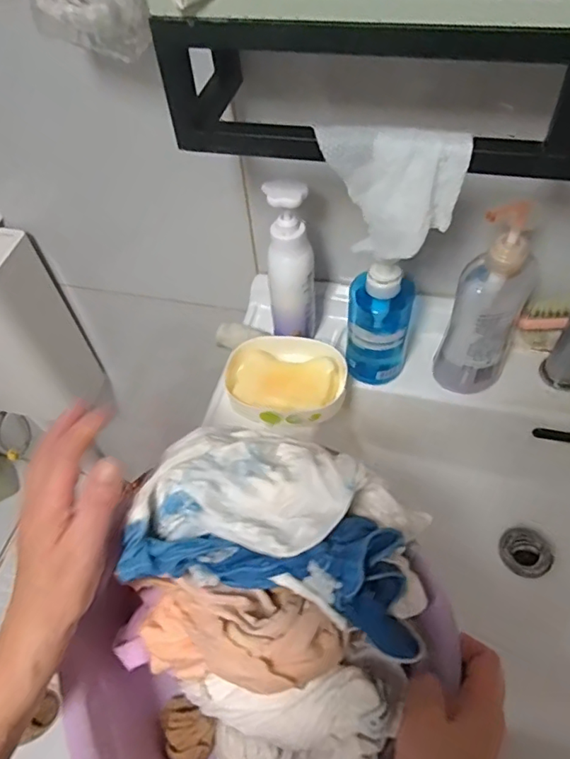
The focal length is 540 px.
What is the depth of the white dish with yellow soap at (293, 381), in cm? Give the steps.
Opposite edges: (224, 381), (347, 381)
Physical size ≈ 14.3 cm
Size in the image = 347 - 224 = 123 px
Distance from the camera = focal length * physical size / size in the image = 540 * 14.3 / 123 = 62.8 cm
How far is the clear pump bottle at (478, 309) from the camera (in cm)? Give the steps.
Opposite edges: (530, 202), (456, 393)
Physical size ≈ 20.9 cm
Size in the image = sqrt((530 - 456)^2 + (393 - 202)^2) = 205 px
Distance from the camera = focal length * physical size / size in the image = 540 * 20.9 / 205 = 55.1 cm
